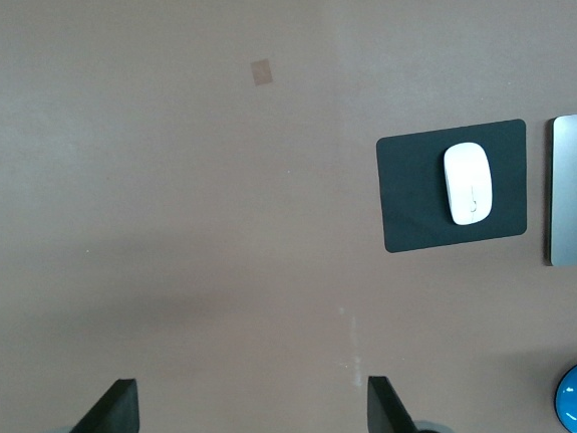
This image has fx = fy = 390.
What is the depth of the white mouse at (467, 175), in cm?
53.0
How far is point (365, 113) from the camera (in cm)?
51.7
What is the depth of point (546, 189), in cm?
54.5
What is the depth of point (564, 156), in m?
0.534
